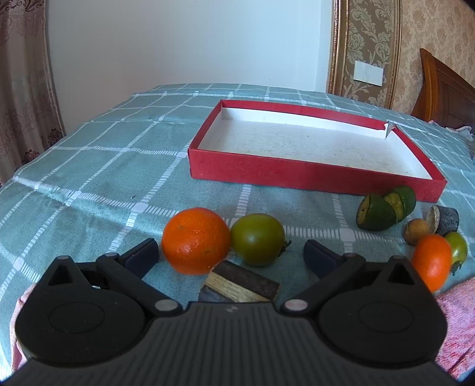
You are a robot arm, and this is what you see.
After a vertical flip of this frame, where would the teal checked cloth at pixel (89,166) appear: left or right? left
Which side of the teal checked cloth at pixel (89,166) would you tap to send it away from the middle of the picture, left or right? right
